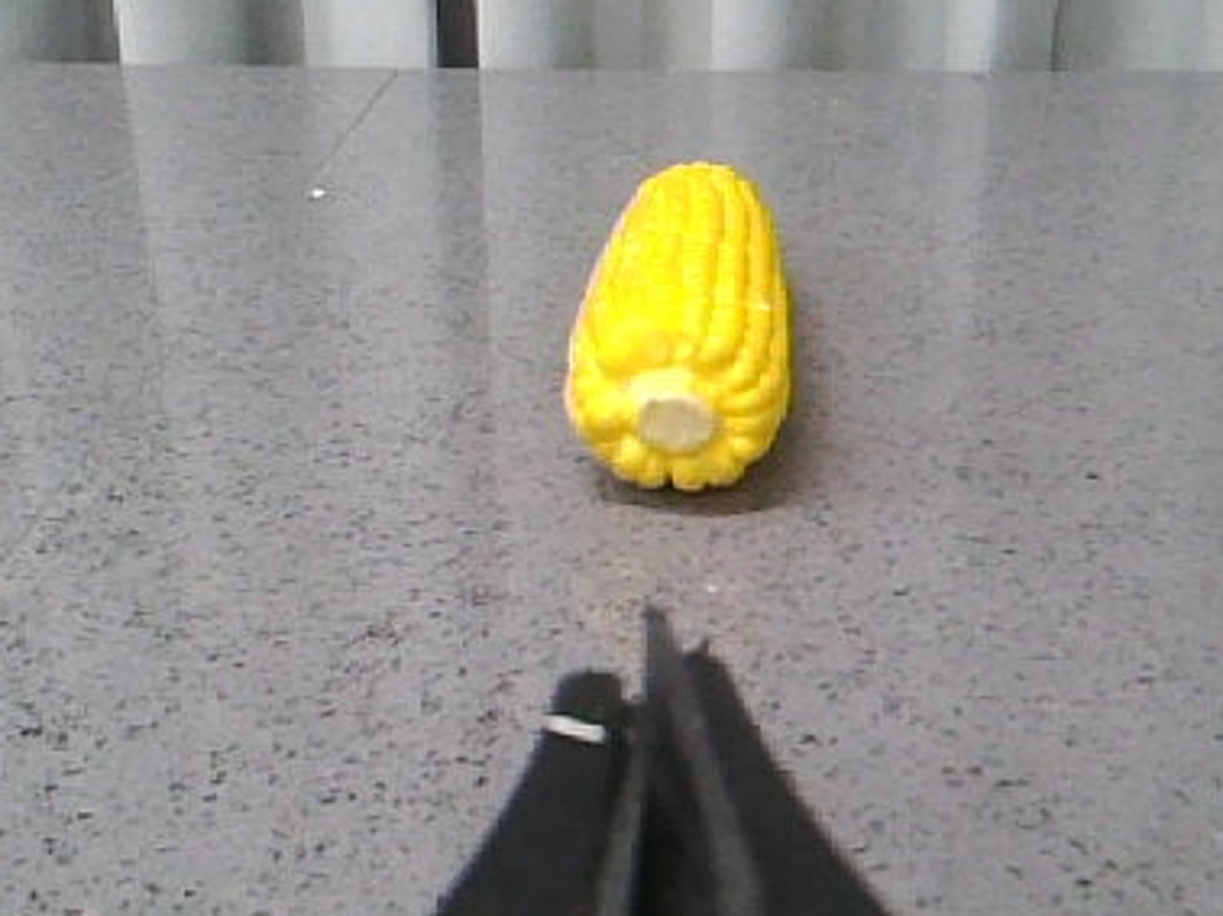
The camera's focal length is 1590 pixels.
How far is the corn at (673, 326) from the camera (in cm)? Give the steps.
True size ≈ 4.9 cm
Edge pixels: (574, 326), (791, 326)
Size in pixels = 791 - 574 = 217 px
Depth = focal length * true size / size in pixels = 1590 * 4.9 / 217 = 35.9 cm
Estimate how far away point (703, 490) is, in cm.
36.3
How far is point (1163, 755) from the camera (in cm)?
27.3
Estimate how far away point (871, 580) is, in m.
0.326
